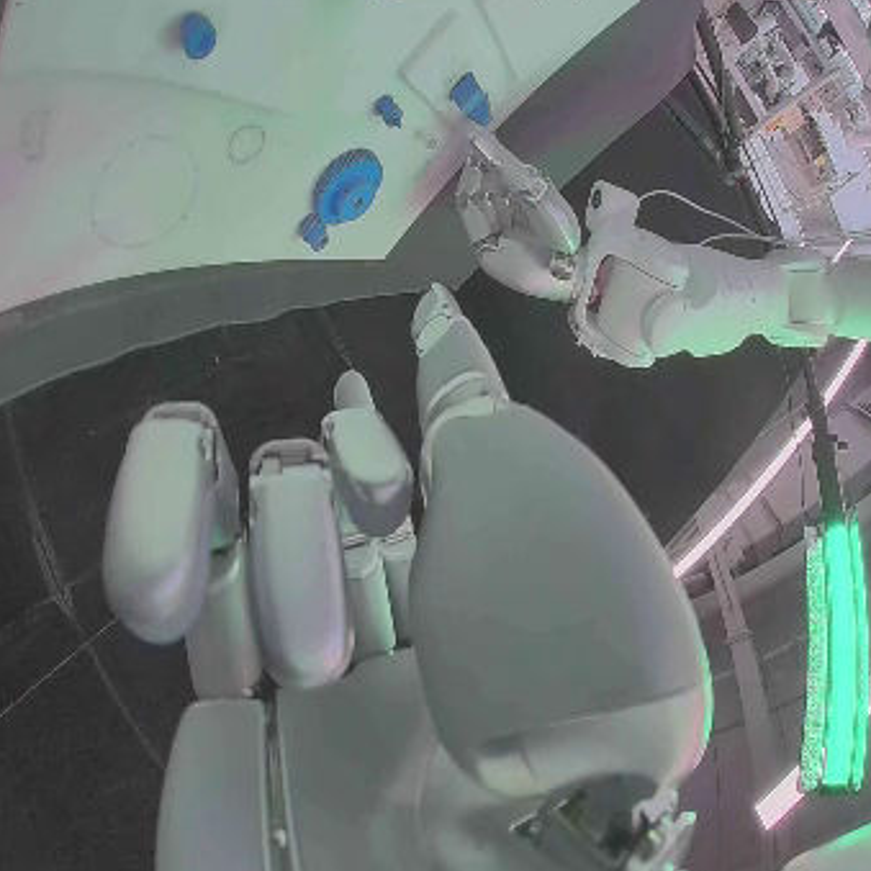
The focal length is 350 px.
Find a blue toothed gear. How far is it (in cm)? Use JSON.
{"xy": [350, 183], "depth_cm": 23.2}
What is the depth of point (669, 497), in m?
1.141
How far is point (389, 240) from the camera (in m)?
0.392
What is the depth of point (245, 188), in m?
0.180
